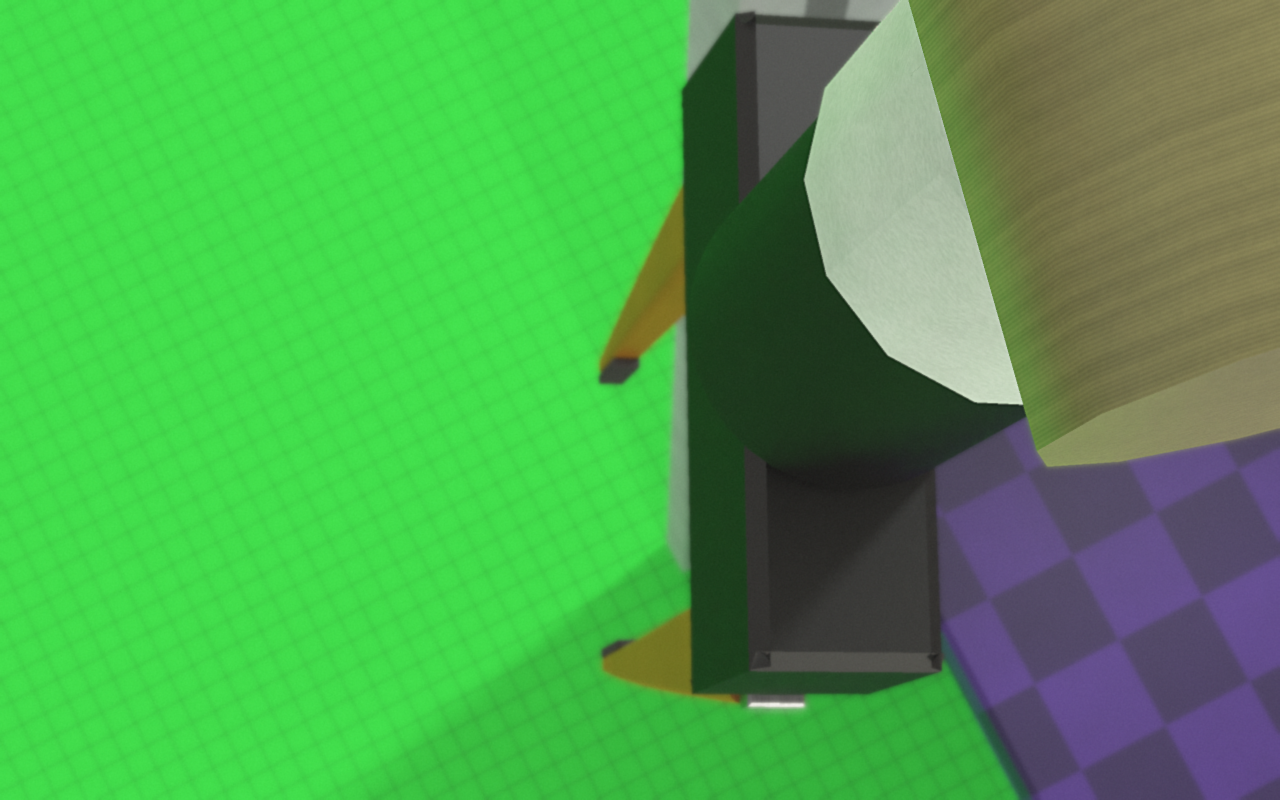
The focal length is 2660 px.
**If I drew a straight line from the spot at pixel <267, 86> to the spot at pixel <1278, 129>, how long would it be? I need it in m. No need to be exact.**
In the real scene, the spot at pixel <267, 86> and the spot at pixel <1278, 129> are separated by 1.4 metres, point to point.

**The spot at pixel <1027, 294> and the spot at pixel <99, 571>: distance? I need it in m. No need to be exact.**
From the spot at pixel <1027, 294> to the spot at pixel <99, 571> it is 1.3 metres.

**which of the spot at pixel <1027, 294> and the spot at pixel <580, 93> does the camera see from farther away**
Depth comparison of the spot at pixel <1027, 294> and the spot at pixel <580, 93>: the farther is the spot at pixel <580, 93>.

**Please tell me the depth of the spot at pixel <267, 86> as seen from the camera. I need it in m. No need to be exact.**
The distance from the camera to the spot at pixel <267, 86> is 1.6 metres.

**Which sits closer to the camera, the spot at pixel <99, 571> or the spot at pixel <847, 310>, in this frame?**
Between the spot at pixel <99, 571> and the spot at pixel <847, 310>, the one that comes first in depth is the spot at pixel <847, 310>.

**Find the distance between the spot at pixel <847, 310> and the spot at pixel <874, 786>. I need it in m. No need to be exact.**
The spot at pixel <874, 786> lies at a distance from the spot at pixel <847, 310> of about 1.2 metres.

